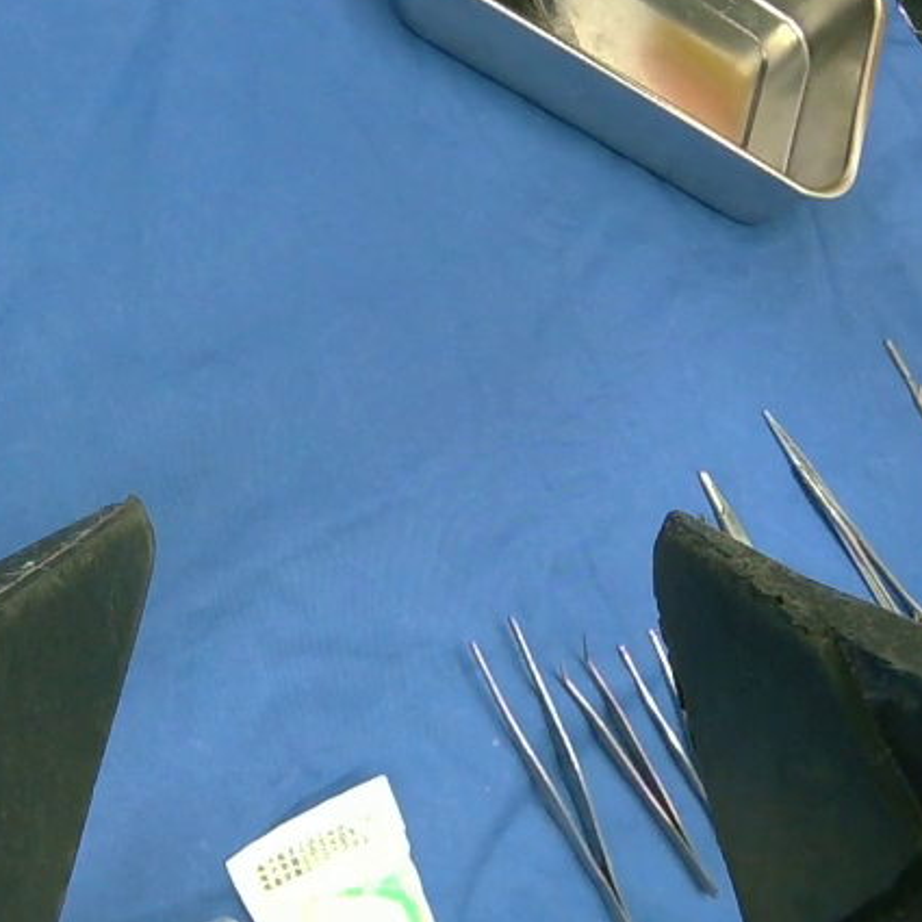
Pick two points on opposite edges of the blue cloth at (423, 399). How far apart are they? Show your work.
Real size ≈ 34.2 cm
Edges: (423, 44), (423, 879)
Size in the image = 879 - 44 = 835 px
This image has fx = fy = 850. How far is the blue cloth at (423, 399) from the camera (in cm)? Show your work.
Depth = focal length · real size / size in the image = 850 · 34.2 / 835 = 34.8 cm
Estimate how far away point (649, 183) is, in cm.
40.8
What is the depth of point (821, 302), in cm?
42.9
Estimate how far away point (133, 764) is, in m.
0.275
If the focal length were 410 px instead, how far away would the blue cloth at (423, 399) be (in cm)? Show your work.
Depth = focal length · real size / size in the image = 410 · 34.2 / 835 = 16.8 cm
